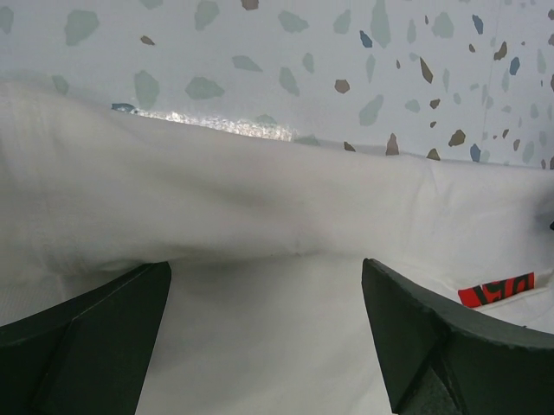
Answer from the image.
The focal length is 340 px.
Right now, the white cloth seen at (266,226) is 3.0 cm from the gripper tips.
